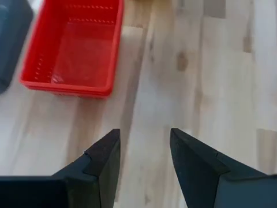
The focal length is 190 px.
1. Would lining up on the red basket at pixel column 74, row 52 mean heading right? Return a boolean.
false
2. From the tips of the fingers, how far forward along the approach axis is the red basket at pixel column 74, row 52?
Roughly 22.3 cm.
